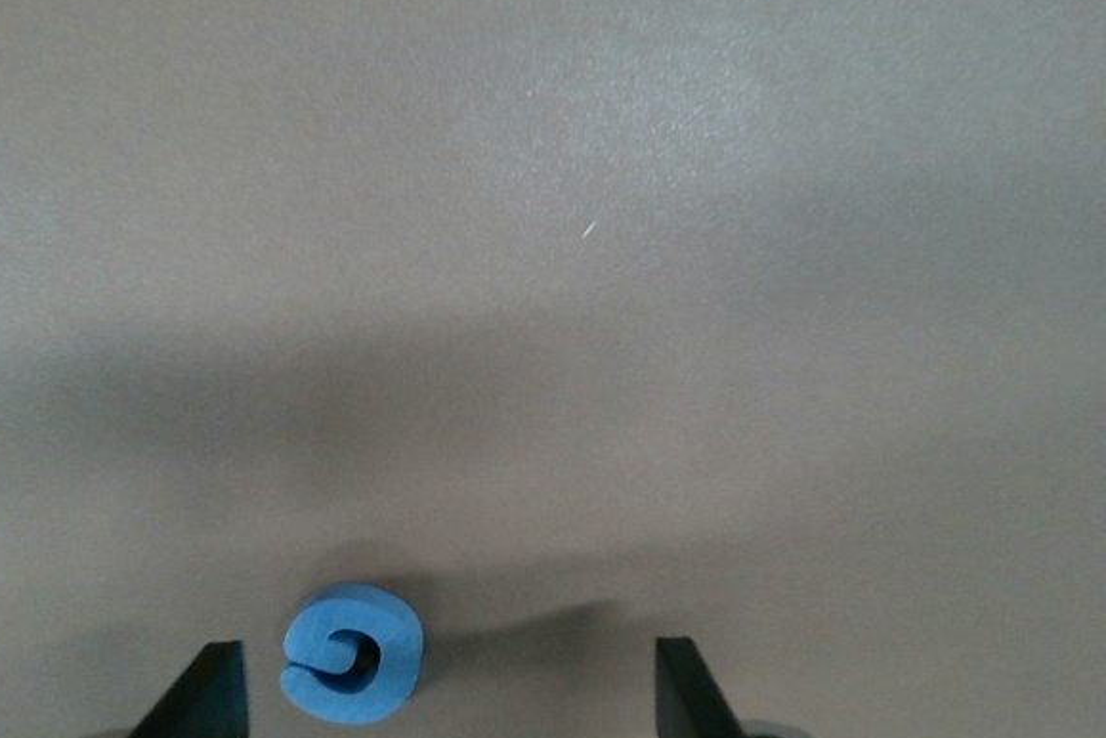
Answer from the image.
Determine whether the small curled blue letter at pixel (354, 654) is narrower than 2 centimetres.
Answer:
no
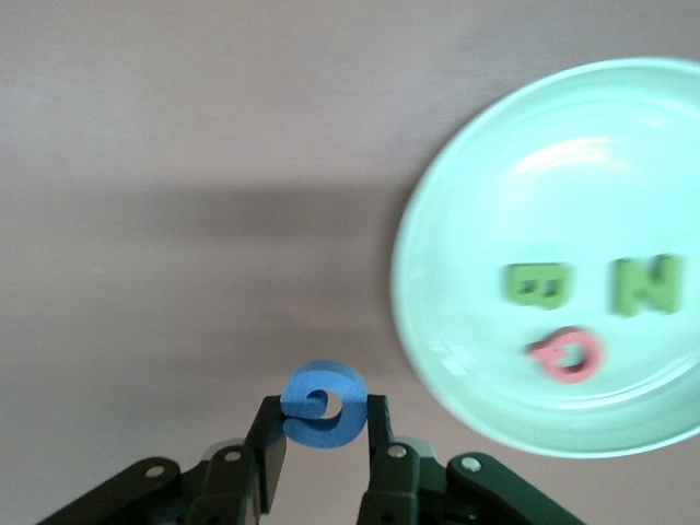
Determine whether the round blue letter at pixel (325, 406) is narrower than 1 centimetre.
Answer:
no
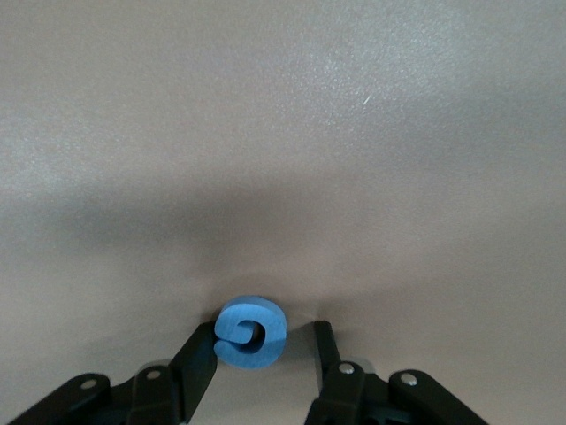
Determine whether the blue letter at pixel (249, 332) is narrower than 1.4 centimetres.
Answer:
no
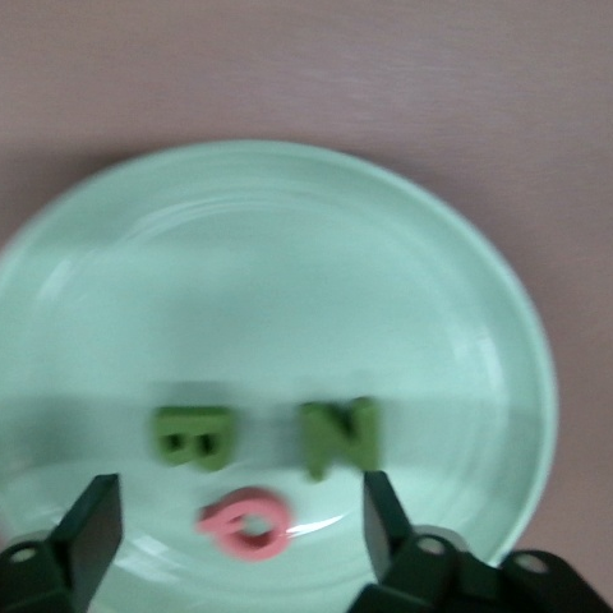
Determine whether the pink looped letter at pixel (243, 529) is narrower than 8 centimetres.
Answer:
yes
